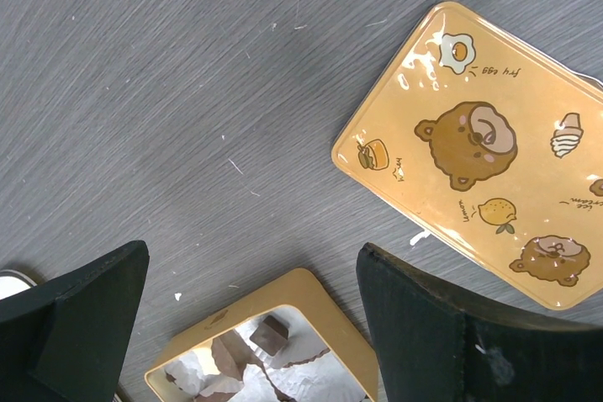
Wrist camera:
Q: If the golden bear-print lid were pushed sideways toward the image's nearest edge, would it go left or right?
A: right
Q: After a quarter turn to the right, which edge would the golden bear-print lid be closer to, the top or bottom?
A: bottom
